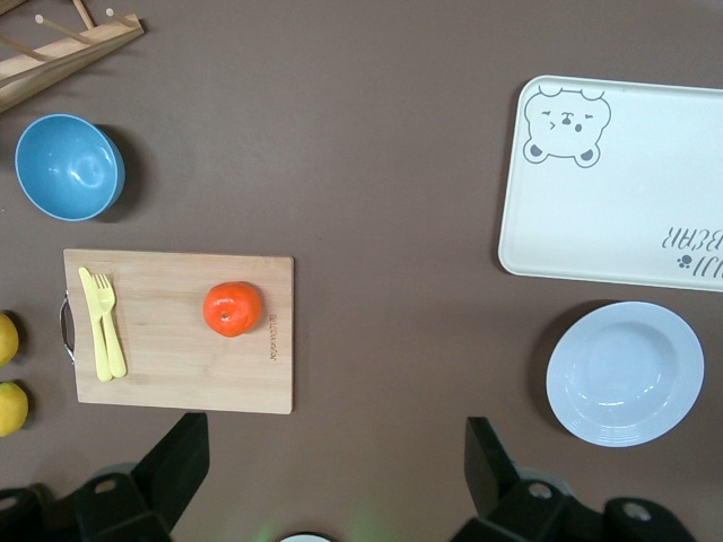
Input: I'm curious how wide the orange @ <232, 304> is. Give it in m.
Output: approx. 0.076 metres
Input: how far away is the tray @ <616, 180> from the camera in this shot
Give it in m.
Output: approx. 0.593 metres
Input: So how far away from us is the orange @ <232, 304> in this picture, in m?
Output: approx. 0.570 metres
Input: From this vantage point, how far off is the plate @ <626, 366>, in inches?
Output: approx. 25.2 inches
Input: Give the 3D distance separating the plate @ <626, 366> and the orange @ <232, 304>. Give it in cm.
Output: approx. 57.1 centimetres
